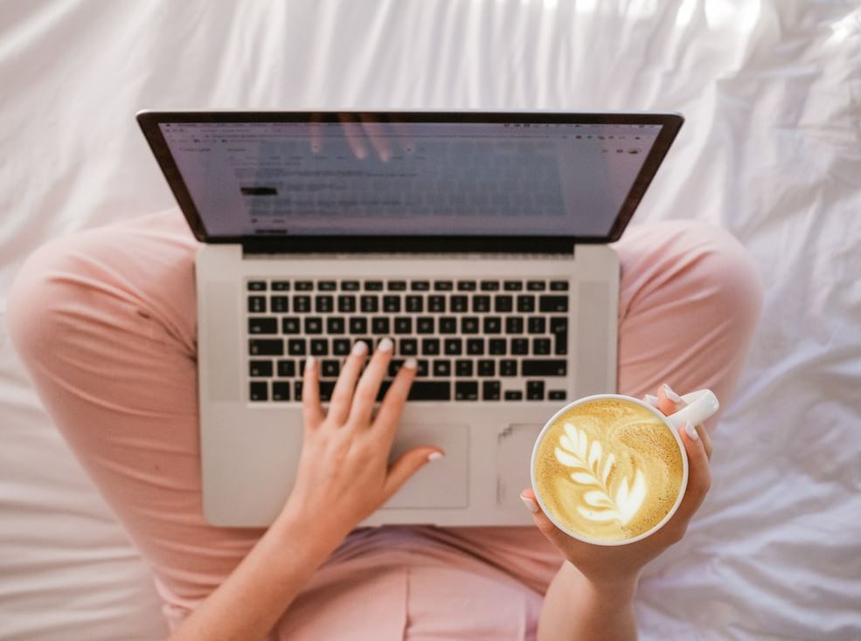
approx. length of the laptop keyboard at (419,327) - 0.254 m.
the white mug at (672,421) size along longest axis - 0.130 m.
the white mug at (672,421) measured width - 0.087 m.
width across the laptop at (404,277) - 0.342 m.
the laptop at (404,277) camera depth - 0.870 m.
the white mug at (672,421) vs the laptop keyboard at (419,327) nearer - The white mug.
